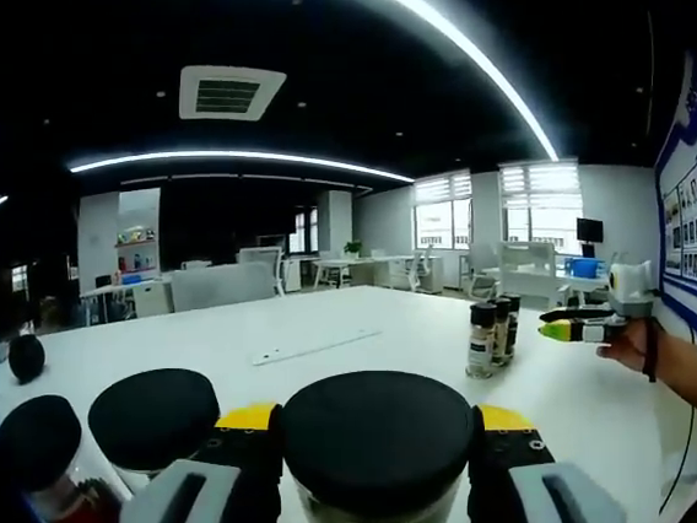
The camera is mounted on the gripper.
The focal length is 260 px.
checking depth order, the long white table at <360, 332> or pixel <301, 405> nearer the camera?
pixel <301, 405>
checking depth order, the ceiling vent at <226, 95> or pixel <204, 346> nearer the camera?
pixel <204, 346>
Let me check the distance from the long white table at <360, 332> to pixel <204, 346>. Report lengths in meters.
0.363 meters
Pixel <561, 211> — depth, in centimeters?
321.1 centimeters
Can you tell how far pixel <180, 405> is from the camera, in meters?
0.093 meters
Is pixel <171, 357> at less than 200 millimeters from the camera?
no
